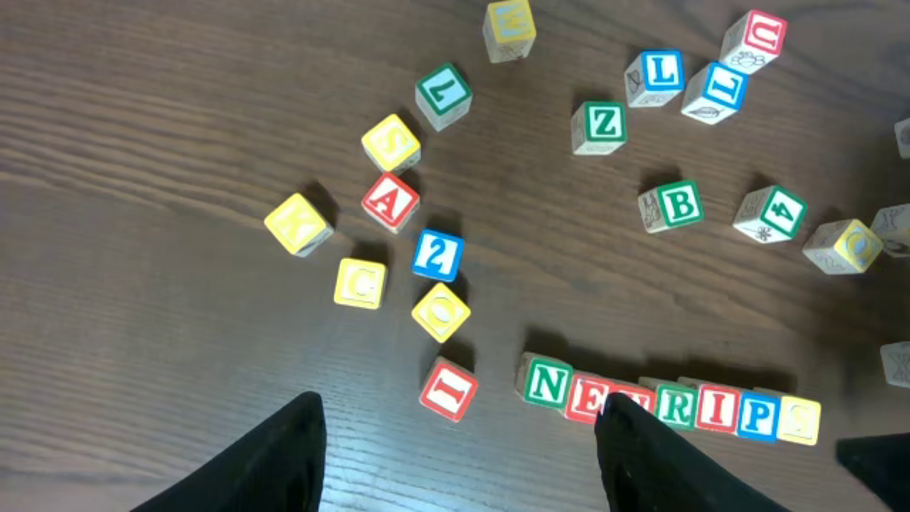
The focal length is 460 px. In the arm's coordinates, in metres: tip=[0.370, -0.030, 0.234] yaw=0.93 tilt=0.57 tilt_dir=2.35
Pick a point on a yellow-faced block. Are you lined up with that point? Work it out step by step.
Yellow-faced block: pixel (441, 313)
Going straight down, the gripper lands at: (423, 339)
Gap right in the picture ≈ 0.011 m
Gap up in the picture ≈ 0.019 m
Picture right, in the arm's axes = (cos(yaw), sin(yaw)) = (cos(0.93), sin(0.93)) = (0.598, 0.802)
Picture up, in the arm's axes = (-sin(yaw), cos(yaw)) = (-0.802, 0.598)
Move = gap right × picture right + gap up × picture up = 0.011 × (0.598, 0.802) + 0.019 × (-0.802, 0.598) = (-0.009, 0.020) m
New position = tip + move = (0.370, -0.030) + (-0.009, 0.020) = (0.361, -0.010) m
Length of the move = √((-0.009)² + 0.020²) = 0.022 m
Lined up (within 0.02 m)? 0.022 ≥ 0.02, so no
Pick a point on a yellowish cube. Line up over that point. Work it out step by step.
Yellowish cube: pixel (390, 141)
Going straight down, the gripper lands at: (423, 339)
Gap right in the picture ≈ -0.025 m
Gap up in the picture ≈ 0.134 m
Picture right, in the arm's axes = (cos(yaw), sin(yaw)) = (cos(0.93), sin(0.93)) = (0.598, 0.802)
Picture up, in the arm's axes = (-sin(yaw), cos(yaw)) = (-0.802, 0.598)
Move = gap right × picture right + gap up × picture up = -0.025 × (0.598, 0.802) + 0.134 × (-0.802, 0.598) = (-0.122, 0.060) m
New position = tip + move = (0.370, -0.030) + (-0.122, 0.060) = (0.248, 0.030) m
Length of the move = √((-0.122)² + 0.060²) = 0.136 m
Lined up already (within 0.02 m)? 0.136 ≥ 0.02, so no
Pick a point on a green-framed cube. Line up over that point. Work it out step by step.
Green-framed cube: pixel (599, 118)
Going straight down, the gripper lands at: (423, 339)
Gap right in the picture ≈ 0.121 m
Gap up in the picture ≈ 0.157 m
Picture right, in the arm's axes = (cos(yaw), sin(yaw)) = (cos(0.93), sin(0.93)) = (0.598, 0.802)
Picture up, in the arm's axes = (-sin(yaw), cos(yaw)) = (-0.802, 0.598)
Move = gap right × picture right + gap up × picture up = 0.121 × (0.598, 0.802) + 0.157 × (-0.802, 0.598) = (-0.054, 0.191) m
New position = tip + move = (0.370, -0.030) + (-0.054, 0.191) = (0.316, 0.161) m
Length of the move = √((-0.054)² + 0.191²) = 0.198 m
Lined up already (within 0.02 m)? 0.198 ≥ 0.02, so no
